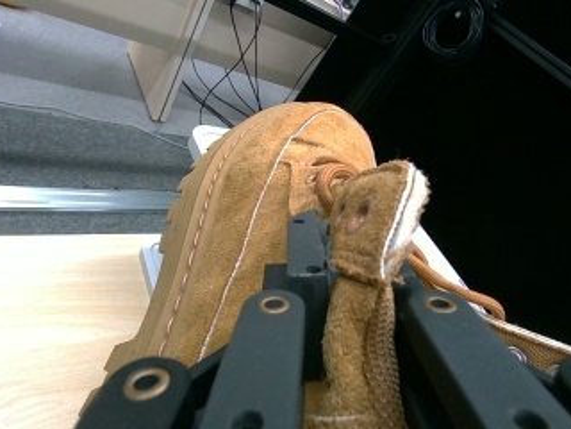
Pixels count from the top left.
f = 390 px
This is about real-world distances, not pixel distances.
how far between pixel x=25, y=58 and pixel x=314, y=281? ~1.90 meters.
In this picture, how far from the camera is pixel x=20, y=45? ~1.59 meters.
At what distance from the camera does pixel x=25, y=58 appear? ~1.55 meters.
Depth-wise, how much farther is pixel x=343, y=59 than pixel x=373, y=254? ~1.18 meters.
